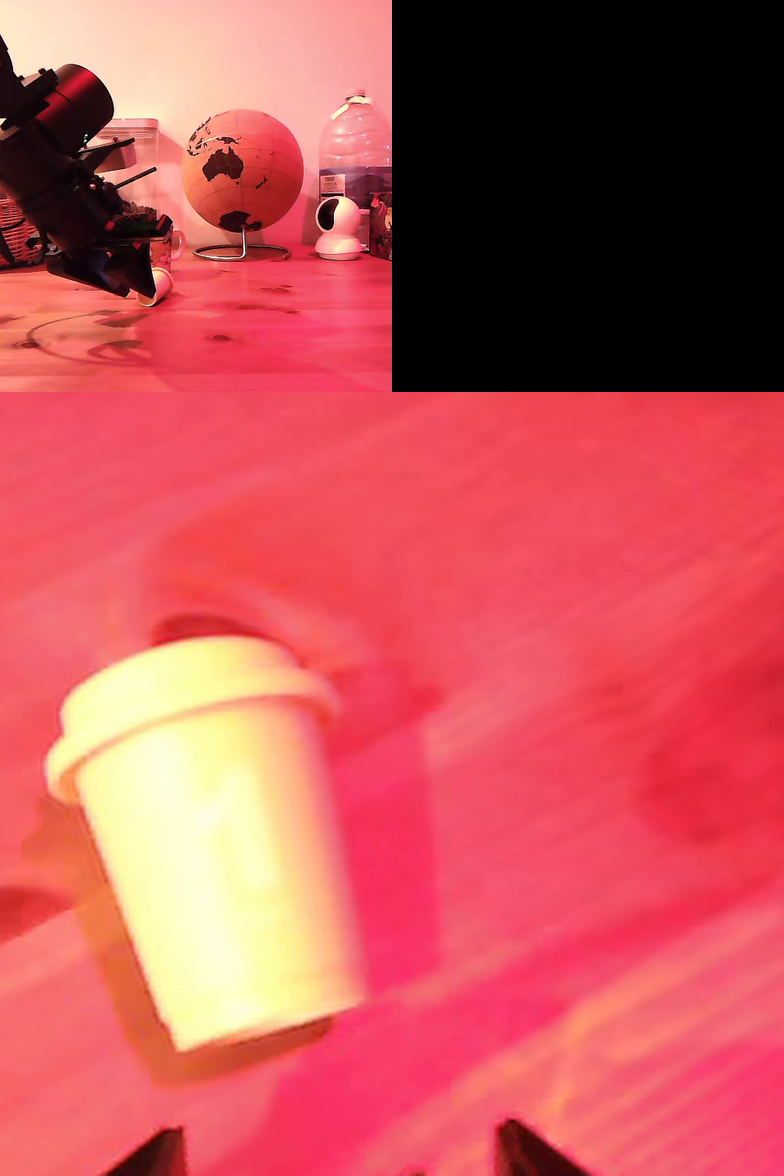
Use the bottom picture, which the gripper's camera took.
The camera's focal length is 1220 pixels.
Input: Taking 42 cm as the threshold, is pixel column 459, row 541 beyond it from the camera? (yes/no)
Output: No.
